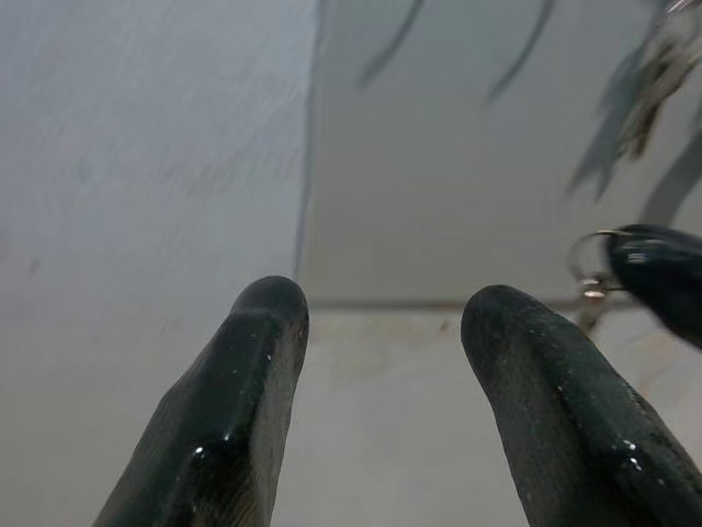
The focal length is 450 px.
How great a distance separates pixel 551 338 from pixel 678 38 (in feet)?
0.69

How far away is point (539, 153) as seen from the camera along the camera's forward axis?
8.34 inches

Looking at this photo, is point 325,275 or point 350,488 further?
point 350,488

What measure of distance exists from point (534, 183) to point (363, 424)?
16.5cm

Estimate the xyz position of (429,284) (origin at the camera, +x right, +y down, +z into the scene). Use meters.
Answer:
(0.039, 0.011, 0.233)

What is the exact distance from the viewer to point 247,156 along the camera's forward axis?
0.19 metres

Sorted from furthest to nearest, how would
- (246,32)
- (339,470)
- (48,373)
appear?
1. (339,470)
2. (48,373)
3. (246,32)

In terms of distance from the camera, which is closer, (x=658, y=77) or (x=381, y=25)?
(x=381, y=25)

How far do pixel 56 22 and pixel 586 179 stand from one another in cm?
23.3

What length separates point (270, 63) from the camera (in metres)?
0.17

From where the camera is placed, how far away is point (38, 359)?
0.670 ft

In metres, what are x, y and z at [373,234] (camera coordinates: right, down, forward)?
(0.009, -0.013, 0.213)

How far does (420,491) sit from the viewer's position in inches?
11.87

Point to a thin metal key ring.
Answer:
(587,267)

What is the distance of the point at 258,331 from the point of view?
72 mm

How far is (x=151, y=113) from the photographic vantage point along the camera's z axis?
0.564 ft

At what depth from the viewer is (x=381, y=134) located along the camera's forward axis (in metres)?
0.19

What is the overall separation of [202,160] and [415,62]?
0.10 m
